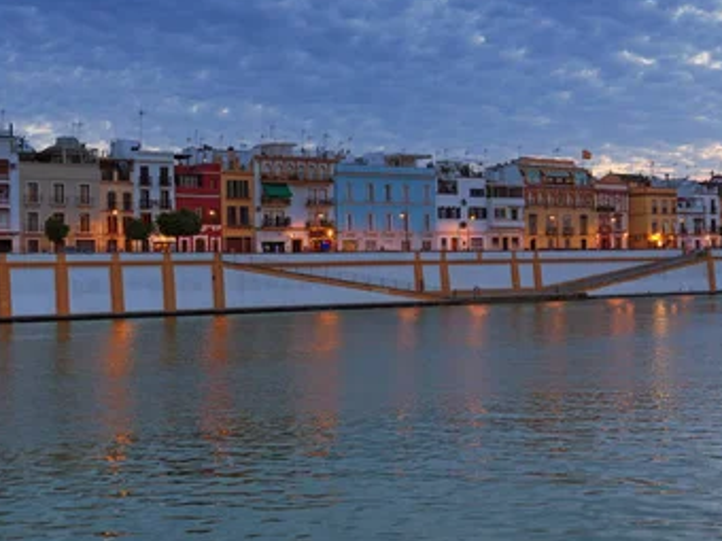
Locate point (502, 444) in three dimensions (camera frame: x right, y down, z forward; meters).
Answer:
(2.82, 3.48, 24.95)

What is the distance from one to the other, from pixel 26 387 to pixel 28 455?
12935mm

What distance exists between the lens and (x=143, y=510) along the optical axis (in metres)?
19.1

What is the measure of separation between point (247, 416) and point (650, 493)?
41.7 feet

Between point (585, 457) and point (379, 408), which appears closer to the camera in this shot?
point (585, 457)

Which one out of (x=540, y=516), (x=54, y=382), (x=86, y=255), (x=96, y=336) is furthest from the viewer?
(x=86, y=255)

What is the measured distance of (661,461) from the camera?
74.2 feet

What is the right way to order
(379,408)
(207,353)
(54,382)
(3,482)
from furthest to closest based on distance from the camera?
(207,353) → (54,382) → (379,408) → (3,482)

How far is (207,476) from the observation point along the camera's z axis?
21917mm

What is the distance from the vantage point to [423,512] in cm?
1856

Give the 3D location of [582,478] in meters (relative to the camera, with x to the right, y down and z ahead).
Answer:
(3.74, 3.50, 21.01)

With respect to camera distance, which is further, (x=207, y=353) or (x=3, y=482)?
(x=207, y=353)

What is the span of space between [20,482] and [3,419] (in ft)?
29.4

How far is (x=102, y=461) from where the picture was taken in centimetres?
2364

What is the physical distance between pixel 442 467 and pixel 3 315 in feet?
177

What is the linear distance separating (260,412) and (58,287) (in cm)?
4555

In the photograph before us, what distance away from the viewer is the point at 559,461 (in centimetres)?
2278

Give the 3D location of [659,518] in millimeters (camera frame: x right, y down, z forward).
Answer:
(4269, 3553, 17854)

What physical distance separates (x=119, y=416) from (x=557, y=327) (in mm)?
37139

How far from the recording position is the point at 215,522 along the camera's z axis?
18.1 m

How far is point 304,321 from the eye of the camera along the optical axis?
71.1 metres

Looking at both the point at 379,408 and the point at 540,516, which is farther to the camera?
the point at 379,408

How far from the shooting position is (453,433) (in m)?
26.5
